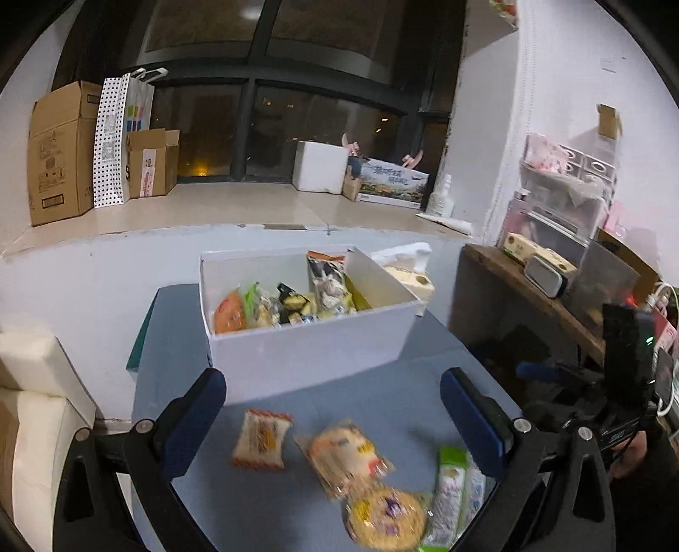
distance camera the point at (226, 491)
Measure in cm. 19.6 centimeters
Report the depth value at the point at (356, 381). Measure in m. 0.371 meters
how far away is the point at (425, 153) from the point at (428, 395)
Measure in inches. 42.1 inches
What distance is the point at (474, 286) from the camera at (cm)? 90.6 centimeters
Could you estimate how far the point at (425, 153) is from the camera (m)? 1.017 meters
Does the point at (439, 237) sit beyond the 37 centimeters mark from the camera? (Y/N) Y
